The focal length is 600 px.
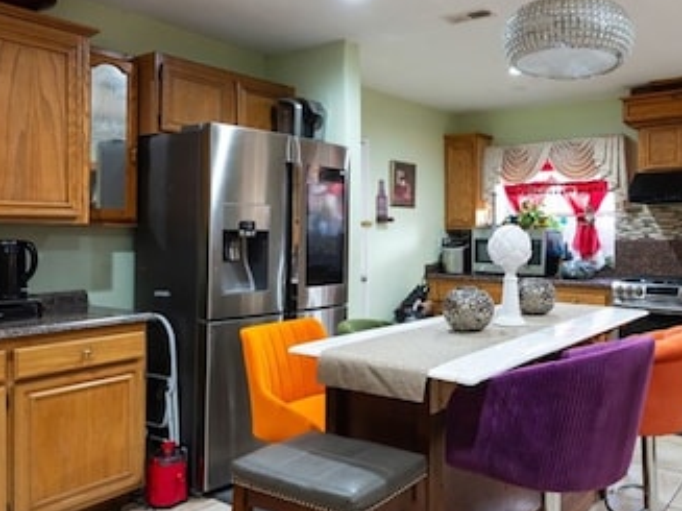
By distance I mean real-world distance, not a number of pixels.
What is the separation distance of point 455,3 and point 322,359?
2260mm

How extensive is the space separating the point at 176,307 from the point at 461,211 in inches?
130

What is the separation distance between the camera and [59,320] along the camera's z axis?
2.99 metres

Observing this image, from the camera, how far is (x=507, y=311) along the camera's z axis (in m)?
2.37

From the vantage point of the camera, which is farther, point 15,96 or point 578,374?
point 15,96

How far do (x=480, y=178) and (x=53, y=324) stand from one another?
13.1 ft

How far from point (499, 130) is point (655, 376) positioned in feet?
13.9

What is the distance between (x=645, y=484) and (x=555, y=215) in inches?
137

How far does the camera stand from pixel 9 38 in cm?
297

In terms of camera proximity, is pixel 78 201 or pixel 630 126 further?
pixel 630 126

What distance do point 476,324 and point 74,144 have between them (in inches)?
85.0

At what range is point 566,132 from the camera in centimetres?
531

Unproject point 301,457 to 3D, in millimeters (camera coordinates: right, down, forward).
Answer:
(-89, 539, 1669)

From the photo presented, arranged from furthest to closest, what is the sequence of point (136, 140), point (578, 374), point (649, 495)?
point (136, 140) → point (649, 495) → point (578, 374)

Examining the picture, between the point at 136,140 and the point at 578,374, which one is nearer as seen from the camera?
the point at 578,374

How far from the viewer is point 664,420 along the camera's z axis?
1974mm

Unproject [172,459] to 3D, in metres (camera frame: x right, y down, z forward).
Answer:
(-0.76, 0.98, 3.13)

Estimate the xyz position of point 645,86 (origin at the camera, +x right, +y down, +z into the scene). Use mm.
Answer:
(2479, -1385, 4464)

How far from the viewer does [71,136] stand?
3181mm

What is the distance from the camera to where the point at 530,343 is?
1.91 metres

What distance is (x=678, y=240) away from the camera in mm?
4589

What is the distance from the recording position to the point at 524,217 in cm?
510

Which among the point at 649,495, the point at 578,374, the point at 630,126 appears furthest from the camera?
the point at 630,126
